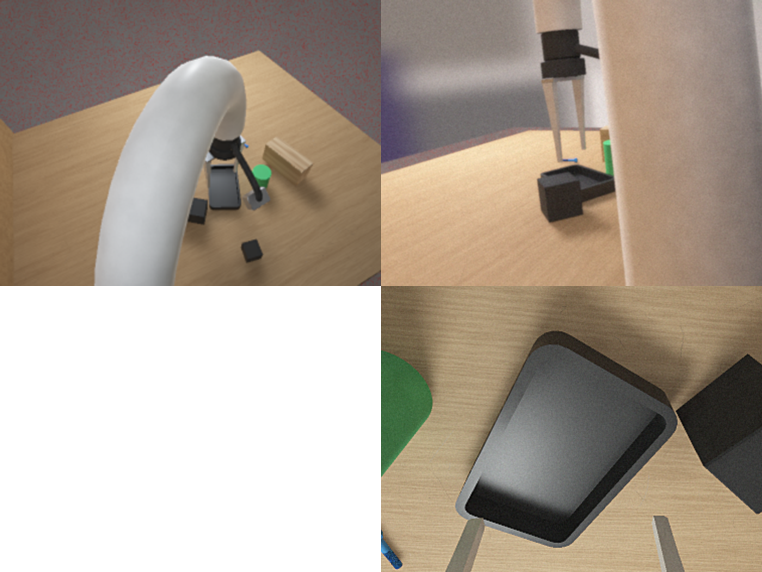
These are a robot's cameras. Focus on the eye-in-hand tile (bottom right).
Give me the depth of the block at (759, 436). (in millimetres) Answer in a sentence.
The block at (759, 436) has a depth from the camera of 114 millimetres.
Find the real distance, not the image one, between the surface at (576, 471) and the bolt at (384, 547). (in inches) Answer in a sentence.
In the real scene, the surface at (576, 471) and the bolt at (384, 547) are separated by 6.3 inches, point to point.
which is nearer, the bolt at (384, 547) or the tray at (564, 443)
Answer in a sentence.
From the camera's viewpoint, the closer of the bolt at (384, 547) and the tray at (564, 443) is the tray.
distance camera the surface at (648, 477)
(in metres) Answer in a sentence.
The distance between the lens and the surface at (648, 477) is 0.192 metres.
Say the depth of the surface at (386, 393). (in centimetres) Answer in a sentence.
From the viewpoint of this photo, the surface at (386, 393) is 13.2 centimetres away.
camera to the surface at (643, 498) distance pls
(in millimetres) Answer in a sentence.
The distance from the camera to the surface at (643, 498) is 203 millimetres.
